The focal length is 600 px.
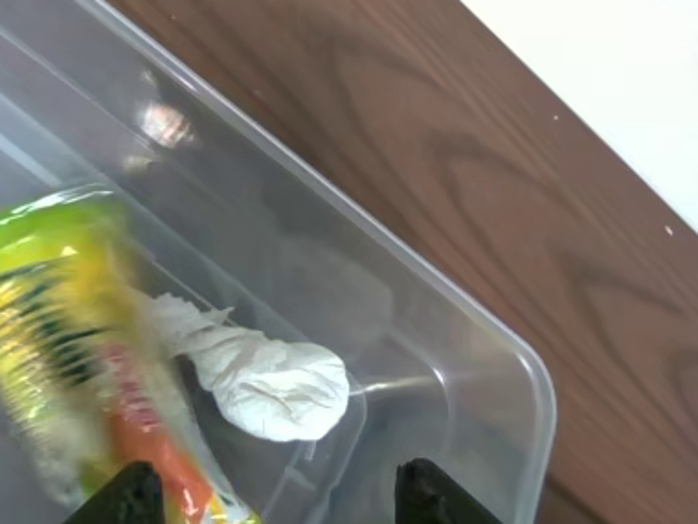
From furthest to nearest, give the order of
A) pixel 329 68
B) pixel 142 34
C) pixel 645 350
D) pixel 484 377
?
pixel 645 350
pixel 329 68
pixel 142 34
pixel 484 377

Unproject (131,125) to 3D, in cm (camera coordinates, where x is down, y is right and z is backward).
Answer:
(-5.5, -8.9, -23.4)

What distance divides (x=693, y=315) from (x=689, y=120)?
12.4 centimetres

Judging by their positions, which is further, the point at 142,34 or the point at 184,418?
the point at 142,34

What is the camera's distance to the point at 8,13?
218mm

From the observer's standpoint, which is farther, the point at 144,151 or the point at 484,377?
the point at 144,151

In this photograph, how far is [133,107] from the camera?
237 millimetres

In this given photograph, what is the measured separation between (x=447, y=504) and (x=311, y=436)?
5.32 inches

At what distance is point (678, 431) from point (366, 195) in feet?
0.79

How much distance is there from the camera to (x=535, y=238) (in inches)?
13.65

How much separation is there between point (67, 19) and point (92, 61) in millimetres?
20

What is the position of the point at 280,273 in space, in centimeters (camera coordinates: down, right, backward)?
(0.5, -3.0, -25.5)

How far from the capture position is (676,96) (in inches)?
14.06

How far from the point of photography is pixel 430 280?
0.960ft

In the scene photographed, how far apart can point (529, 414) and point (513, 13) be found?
0.26 metres

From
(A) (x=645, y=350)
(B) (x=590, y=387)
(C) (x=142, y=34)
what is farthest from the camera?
(A) (x=645, y=350)

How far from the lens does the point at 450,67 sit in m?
0.35

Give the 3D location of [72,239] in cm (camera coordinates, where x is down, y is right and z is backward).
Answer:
(-0.8, -9.3, -19.0)

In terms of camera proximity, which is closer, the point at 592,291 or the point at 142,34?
the point at 142,34

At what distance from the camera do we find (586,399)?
336 mm

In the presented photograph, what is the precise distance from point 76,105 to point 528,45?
262 millimetres

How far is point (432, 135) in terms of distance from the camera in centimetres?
32.6

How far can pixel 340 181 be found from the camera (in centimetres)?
28.5
